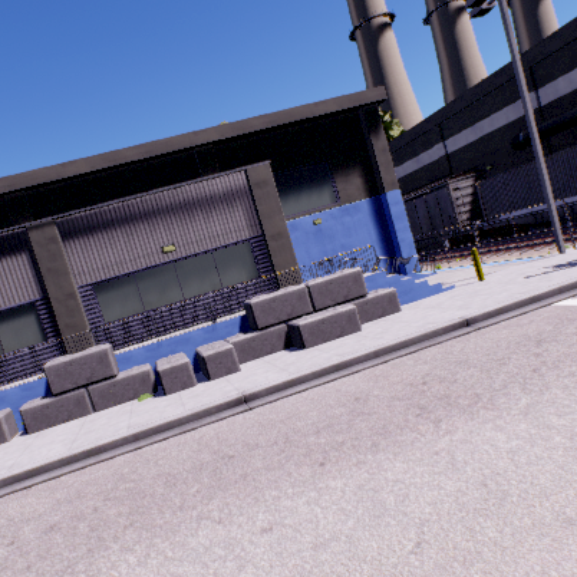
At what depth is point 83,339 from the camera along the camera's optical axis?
1516 centimetres

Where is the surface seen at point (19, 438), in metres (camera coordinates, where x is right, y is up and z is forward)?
(-7.83, -4.37, 12.17)

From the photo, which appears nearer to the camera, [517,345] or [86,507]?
[86,507]

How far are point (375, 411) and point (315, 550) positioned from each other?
3.76 meters

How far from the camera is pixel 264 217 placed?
17.4m

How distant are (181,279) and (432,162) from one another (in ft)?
105

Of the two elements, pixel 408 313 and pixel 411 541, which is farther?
pixel 408 313

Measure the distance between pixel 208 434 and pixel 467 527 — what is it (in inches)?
227

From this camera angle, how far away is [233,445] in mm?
8155

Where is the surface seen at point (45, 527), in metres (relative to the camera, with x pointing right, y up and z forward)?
(-3.85, -3.78, 6.58)

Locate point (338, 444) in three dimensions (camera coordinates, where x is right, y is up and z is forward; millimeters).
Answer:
(727, -2431, 7131)

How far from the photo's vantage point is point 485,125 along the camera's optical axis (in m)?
36.1

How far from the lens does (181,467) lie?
25.3ft

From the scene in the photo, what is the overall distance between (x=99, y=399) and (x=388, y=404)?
8816 mm

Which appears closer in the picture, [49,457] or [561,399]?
[561,399]

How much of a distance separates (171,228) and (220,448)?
10203mm

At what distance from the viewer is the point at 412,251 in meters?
28.3

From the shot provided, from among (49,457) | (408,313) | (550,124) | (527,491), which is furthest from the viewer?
(550,124)

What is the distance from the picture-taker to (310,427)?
814 cm

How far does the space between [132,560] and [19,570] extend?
1.80m

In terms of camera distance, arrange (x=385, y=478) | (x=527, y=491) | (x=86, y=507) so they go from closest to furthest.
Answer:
(x=527, y=491) → (x=385, y=478) → (x=86, y=507)

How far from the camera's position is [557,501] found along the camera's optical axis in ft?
15.2

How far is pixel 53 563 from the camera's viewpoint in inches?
215
